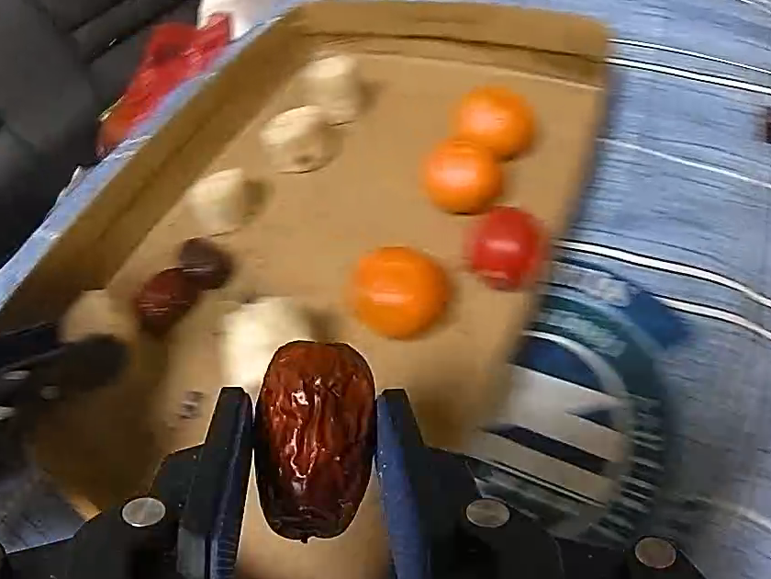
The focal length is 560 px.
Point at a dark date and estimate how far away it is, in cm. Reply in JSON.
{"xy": [317, 396], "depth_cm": 10.8}
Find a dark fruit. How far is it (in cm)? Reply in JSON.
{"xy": [205, 264], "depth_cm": 24.5}
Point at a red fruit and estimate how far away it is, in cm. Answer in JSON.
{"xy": [506, 243], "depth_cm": 19.2}
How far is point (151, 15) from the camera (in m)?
1.003
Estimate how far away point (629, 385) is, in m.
0.170
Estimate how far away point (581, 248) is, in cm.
21.0
